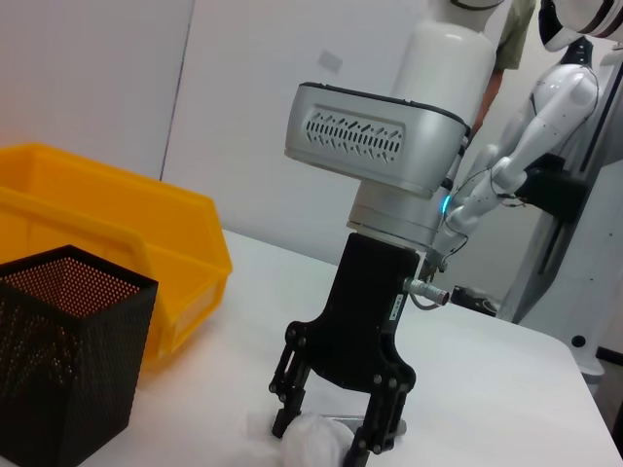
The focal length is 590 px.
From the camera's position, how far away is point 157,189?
0.54 meters

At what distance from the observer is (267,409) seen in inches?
18.35

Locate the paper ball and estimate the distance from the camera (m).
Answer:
[314, 442], 0.387 m

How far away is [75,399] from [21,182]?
0.30 meters

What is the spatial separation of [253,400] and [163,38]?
503 millimetres

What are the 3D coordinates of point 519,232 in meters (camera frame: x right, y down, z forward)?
(0.841, -0.014, 2.346)

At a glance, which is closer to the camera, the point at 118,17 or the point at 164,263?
the point at 164,263

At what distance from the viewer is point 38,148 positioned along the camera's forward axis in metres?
0.56

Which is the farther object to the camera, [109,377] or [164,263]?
[164,263]

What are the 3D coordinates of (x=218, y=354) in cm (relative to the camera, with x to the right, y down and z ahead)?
(-7.6, 10.5, 52.3)

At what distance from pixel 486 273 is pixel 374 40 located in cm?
181.9

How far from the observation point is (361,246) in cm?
36.4

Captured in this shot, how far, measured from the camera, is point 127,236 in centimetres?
41.5

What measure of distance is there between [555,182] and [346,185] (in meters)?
1.26

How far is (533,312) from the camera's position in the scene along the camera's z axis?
1971 mm

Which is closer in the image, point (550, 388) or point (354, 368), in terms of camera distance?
point (354, 368)

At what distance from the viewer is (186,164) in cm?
85.4

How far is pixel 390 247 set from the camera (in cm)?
35.7
